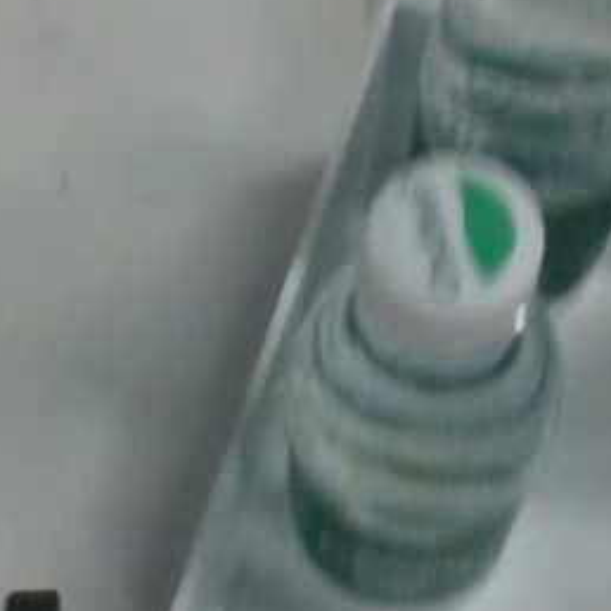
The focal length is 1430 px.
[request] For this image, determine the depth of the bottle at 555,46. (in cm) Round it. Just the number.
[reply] 32
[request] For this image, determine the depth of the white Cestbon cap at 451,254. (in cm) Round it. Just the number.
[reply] 26
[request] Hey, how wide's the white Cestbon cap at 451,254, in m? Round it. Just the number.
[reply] 0.03
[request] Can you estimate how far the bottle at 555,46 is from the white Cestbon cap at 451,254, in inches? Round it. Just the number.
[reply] 4
